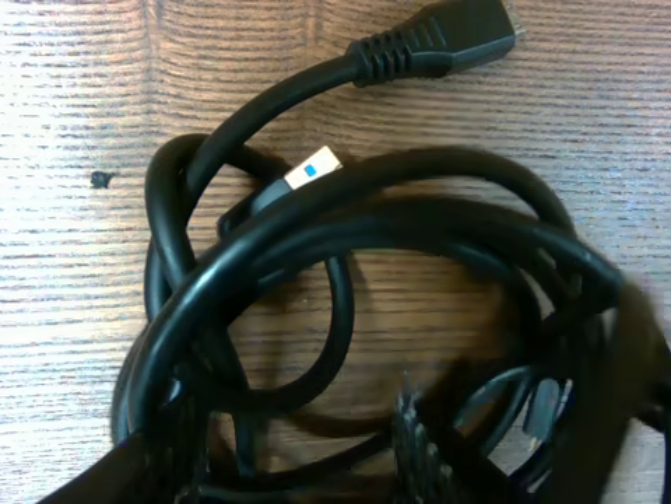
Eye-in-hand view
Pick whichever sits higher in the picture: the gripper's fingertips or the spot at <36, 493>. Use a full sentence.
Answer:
In the picture, the gripper's fingertips appear higher than the spot at <36, 493>.
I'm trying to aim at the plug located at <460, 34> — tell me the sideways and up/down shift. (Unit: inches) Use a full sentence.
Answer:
In the plane at right angles to the fingers, the tool must move to align with the plug located at <460, 34> by 1.4 inches right and 2.8 inches up.
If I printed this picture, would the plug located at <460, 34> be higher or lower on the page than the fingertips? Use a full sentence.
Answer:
The plug located at <460, 34> is higher in the picture.
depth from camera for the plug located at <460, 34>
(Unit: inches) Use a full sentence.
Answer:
From the lens, the plug located at <460, 34> is about 3.9 inches away.
